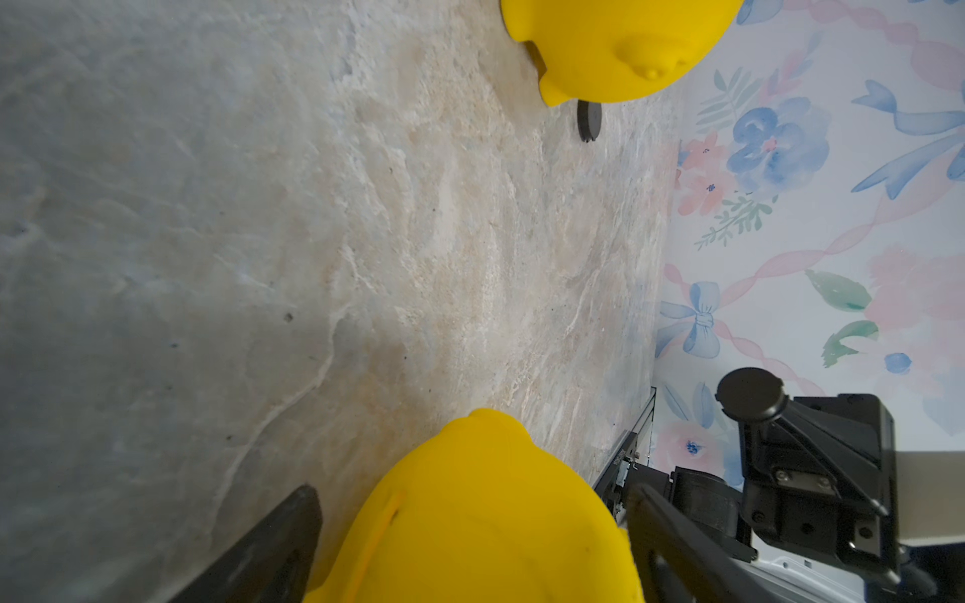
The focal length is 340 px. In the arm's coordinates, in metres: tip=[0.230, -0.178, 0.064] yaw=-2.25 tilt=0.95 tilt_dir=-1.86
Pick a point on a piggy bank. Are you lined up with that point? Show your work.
Piggy bank: at (618, 48)
Going straight down, the gripper lands at: (362, 435)
Error right in the image ~ 0.099 m
Error up in the image ~ 0.147 m
Image right, in the arm's axes = (cos(yaw), sin(yaw)) = (cos(-2.25), sin(-2.25)) = (-0.628, -0.778)
Image up, in the arm's axes = (-sin(yaw), cos(yaw)) = (0.778, -0.628)
Move = error right * image right + error up * image up = 0.099 * (-0.628, -0.778) + 0.147 * (0.778, -0.628) = (0.052, -0.169) m
Goal = tip + move = (0.230, -0.178) + (0.052, -0.169) = (0.282, -0.347) m
Distance to move = sqrt(0.052**2 + (-0.169)**2) = 0.177 m
Lined up (within 0.02 m)? 0.177 >= 0.02, so no
